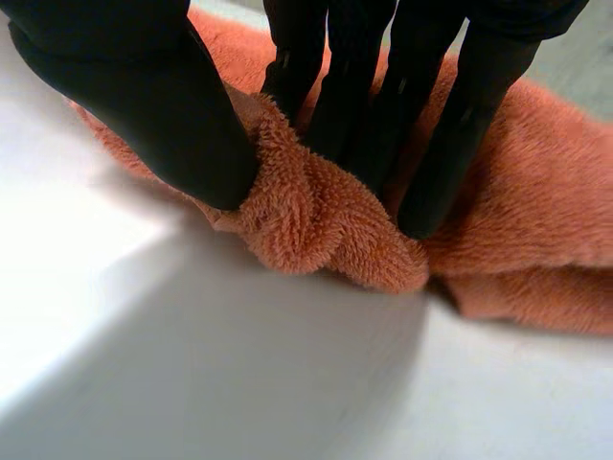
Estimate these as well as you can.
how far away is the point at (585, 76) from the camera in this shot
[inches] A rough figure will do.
about 21 inches
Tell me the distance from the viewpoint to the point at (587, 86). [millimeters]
about 528 millimeters
